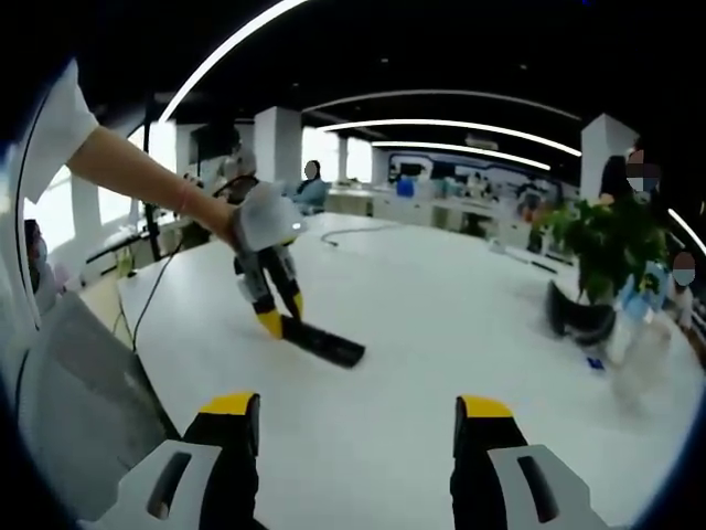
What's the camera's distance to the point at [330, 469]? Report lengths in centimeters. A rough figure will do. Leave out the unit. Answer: 16
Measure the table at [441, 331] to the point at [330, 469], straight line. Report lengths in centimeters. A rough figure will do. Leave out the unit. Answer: 26
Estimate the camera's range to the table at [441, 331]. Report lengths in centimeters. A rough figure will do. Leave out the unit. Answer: 34
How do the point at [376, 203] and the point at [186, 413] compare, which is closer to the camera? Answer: point at [186, 413]
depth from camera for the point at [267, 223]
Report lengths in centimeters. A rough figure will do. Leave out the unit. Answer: 24
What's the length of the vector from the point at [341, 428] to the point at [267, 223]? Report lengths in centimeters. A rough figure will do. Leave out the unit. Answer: 23
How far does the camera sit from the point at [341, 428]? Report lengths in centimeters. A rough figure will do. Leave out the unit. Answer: 20
